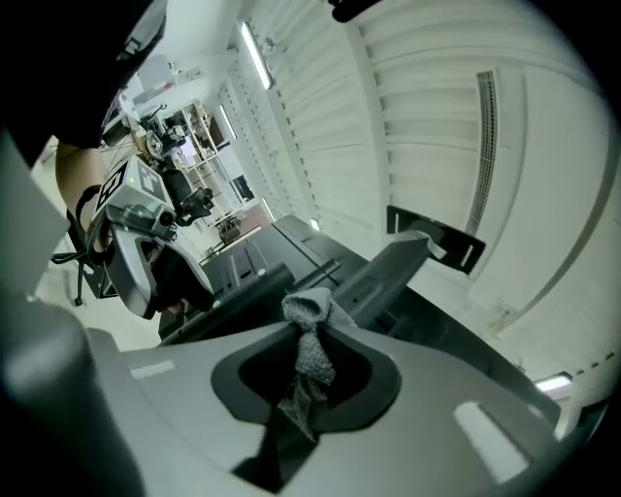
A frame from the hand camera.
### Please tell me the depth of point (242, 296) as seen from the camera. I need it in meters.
The camera is 0.224 meters from point (242, 296).

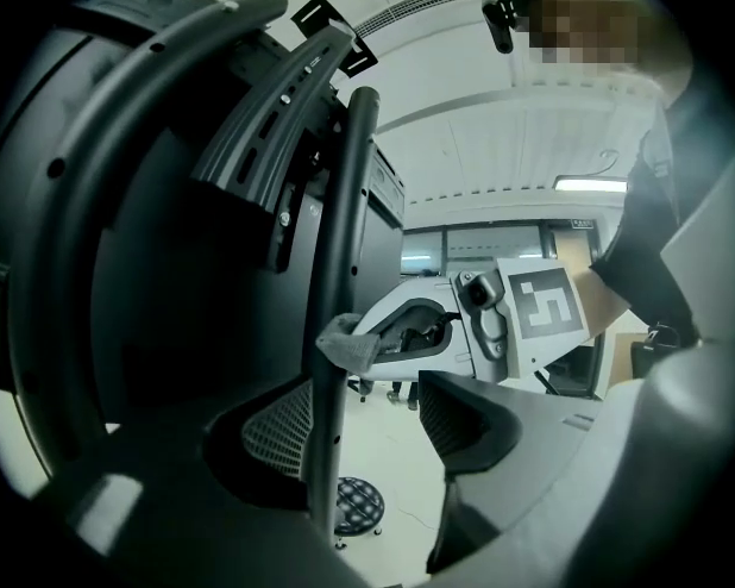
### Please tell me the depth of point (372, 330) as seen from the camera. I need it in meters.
The camera is 0.147 meters from point (372, 330).

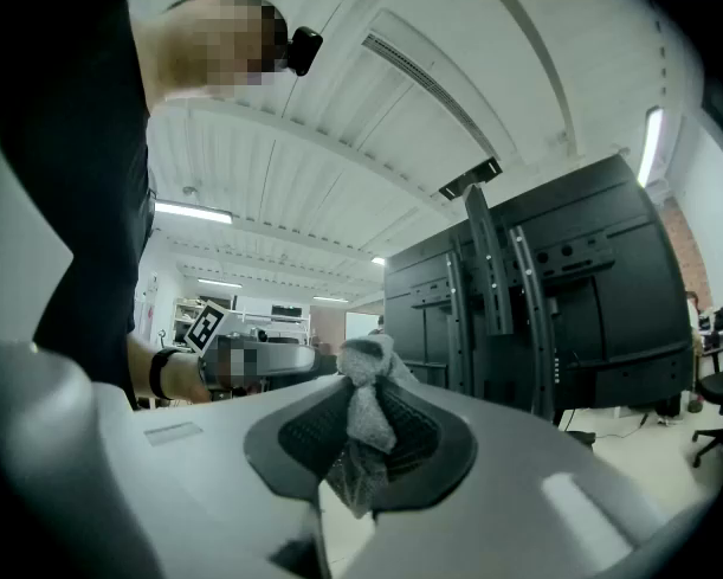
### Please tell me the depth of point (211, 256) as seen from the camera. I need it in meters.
The camera is 3.289 meters from point (211, 256).

